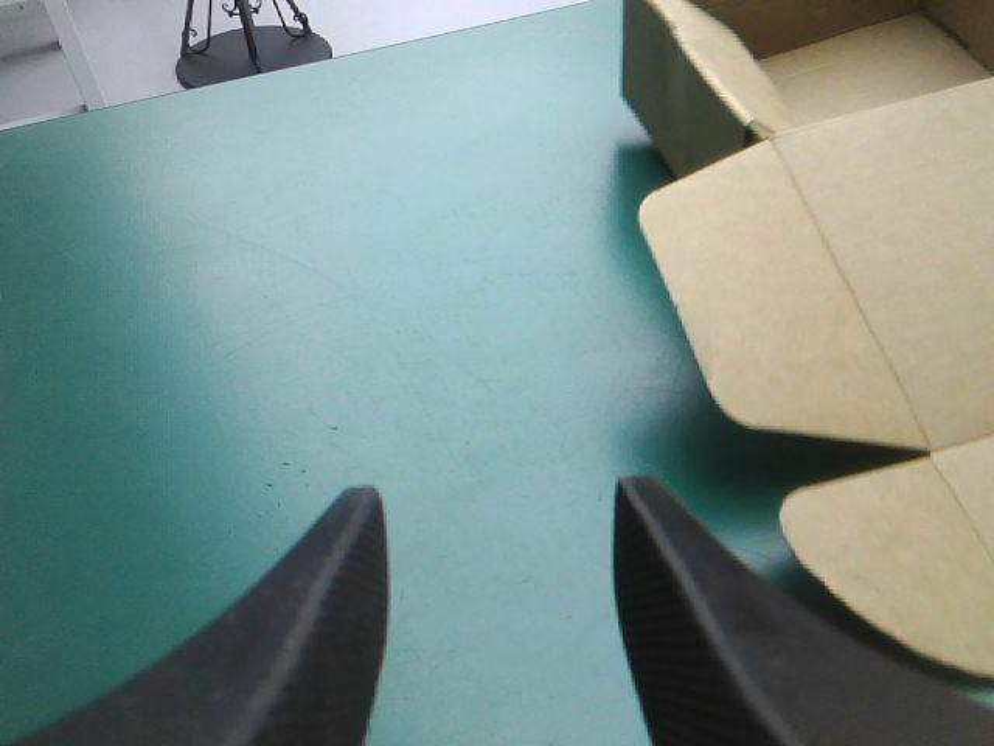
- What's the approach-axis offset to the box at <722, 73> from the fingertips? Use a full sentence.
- Ignoring sideways offset, the box at <722, 73> is ahead of the fingertips along the gripper's pointing direction by 36.2 cm.
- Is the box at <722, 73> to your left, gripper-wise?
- No.
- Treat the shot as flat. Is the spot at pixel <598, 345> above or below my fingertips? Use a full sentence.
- In the shot, the spot at pixel <598, 345> is above the fingertips.
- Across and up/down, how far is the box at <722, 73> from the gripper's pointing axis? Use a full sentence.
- It's 13.4 cm to the right and 5.5 cm up in the gripper's frame.
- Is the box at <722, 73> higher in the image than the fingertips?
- Yes.
